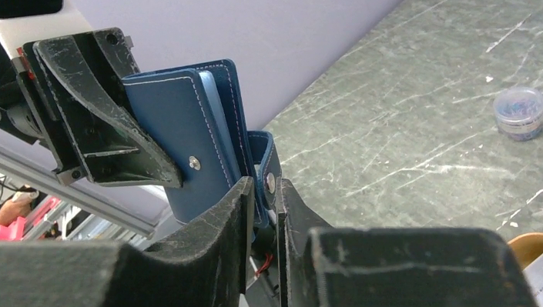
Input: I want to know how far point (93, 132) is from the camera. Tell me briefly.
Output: Estimated at 9.0 inches.
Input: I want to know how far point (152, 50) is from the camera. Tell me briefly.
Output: Estimated at 25.3 inches.
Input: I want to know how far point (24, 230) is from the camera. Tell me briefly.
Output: Estimated at 48.2 inches.
